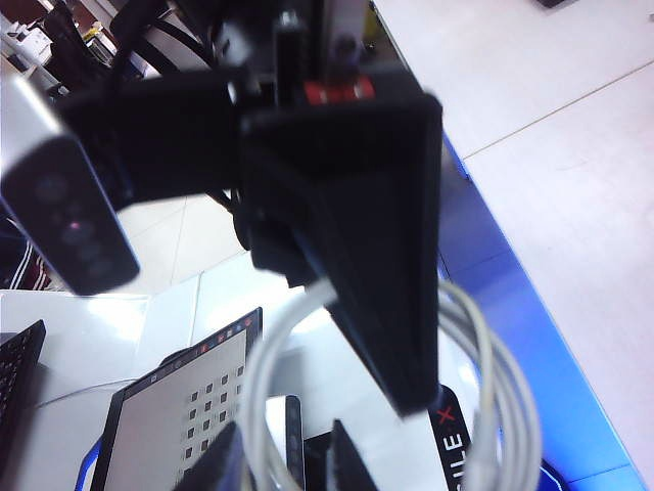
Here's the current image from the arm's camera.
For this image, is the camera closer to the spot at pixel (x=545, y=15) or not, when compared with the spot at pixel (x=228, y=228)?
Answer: Yes.
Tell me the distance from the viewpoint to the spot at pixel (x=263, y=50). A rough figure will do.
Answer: The spot at pixel (x=263, y=50) sits about 16 centimeters away.
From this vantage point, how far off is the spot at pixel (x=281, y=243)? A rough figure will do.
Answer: Estimated at 16 centimeters.
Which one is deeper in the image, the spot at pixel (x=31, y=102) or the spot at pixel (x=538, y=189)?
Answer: The farther one is the spot at pixel (x=538, y=189).
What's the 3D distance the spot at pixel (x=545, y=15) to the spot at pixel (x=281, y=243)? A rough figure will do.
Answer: Looks like 65 centimeters.
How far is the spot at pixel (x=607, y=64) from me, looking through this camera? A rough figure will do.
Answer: Around 52 centimeters.
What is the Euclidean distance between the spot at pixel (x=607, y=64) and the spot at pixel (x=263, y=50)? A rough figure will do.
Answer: Straight line: 51 centimeters.
